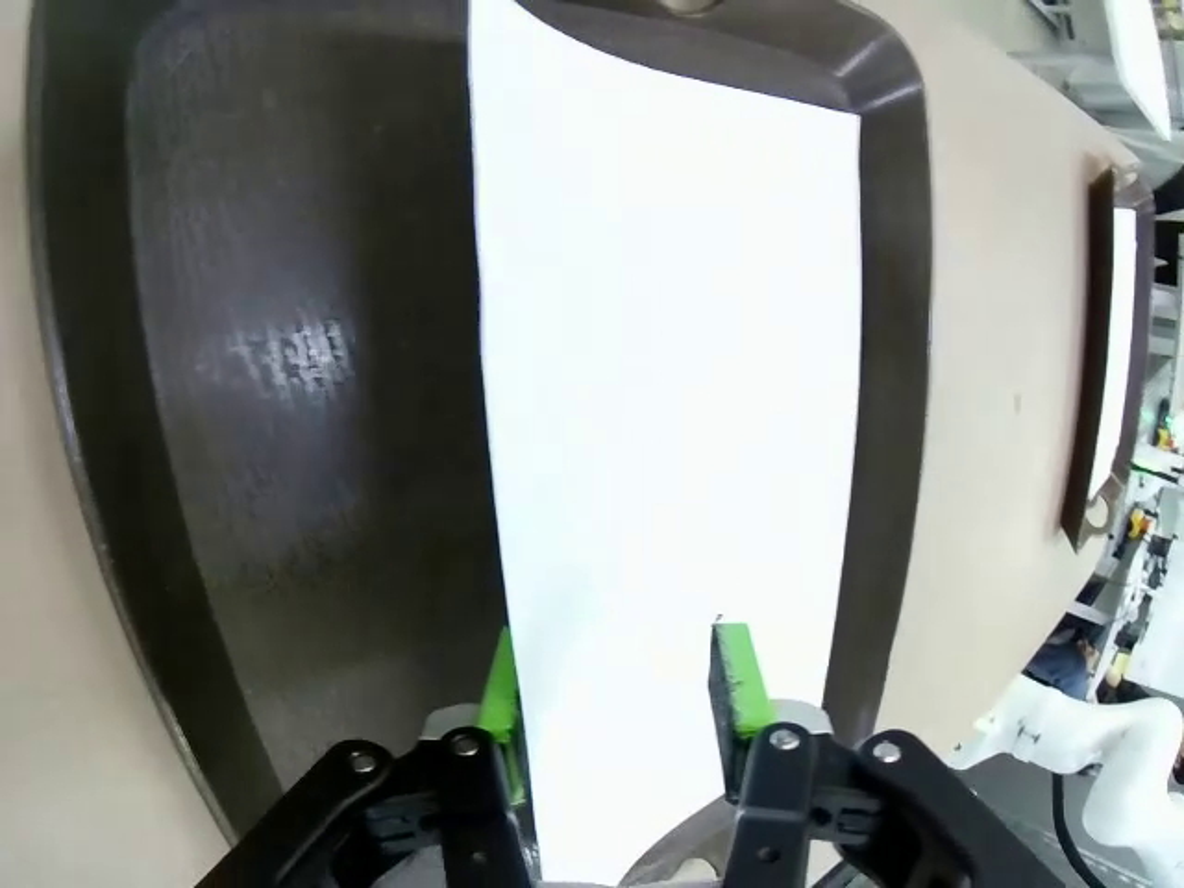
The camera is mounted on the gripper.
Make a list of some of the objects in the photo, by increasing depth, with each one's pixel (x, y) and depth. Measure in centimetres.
dark brown tray: [254, 237], 13.2 cm
white paper sheet: [670, 267], 19.1 cm
white paper sheet: [1123, 259], 56.3 cm

